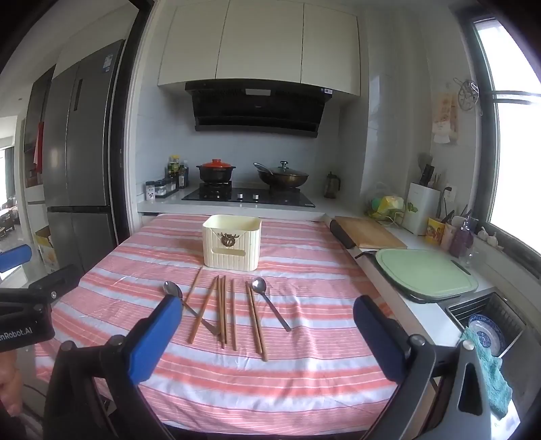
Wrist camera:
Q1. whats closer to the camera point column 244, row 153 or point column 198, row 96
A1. point column 198, row 96

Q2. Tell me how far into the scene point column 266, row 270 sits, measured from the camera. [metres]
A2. 0.59 meters

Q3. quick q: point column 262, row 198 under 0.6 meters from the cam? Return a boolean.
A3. false

